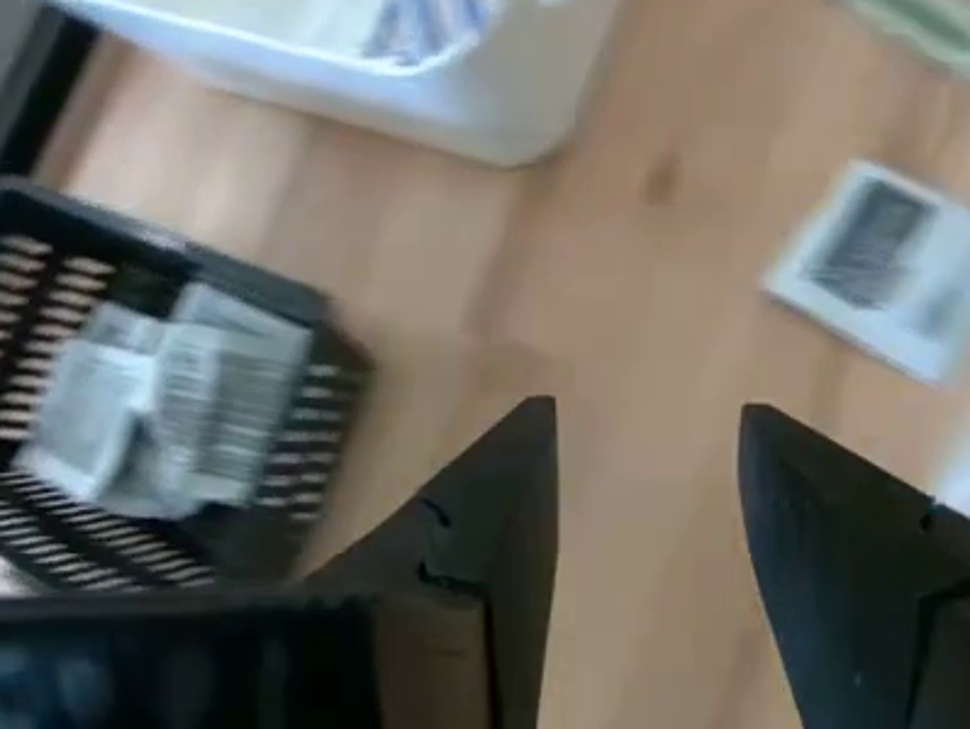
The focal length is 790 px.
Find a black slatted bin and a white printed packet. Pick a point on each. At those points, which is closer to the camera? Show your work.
Black slatted bin: at (91, 257), depth ~ 30.1 cm
White printed packet: at (898, 264), depth ~ 22.9 cm
Depths: 22.9 < 30.1
Answer: white printed packet
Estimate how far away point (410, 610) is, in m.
0.045
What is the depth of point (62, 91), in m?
0.348
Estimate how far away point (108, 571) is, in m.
0.245
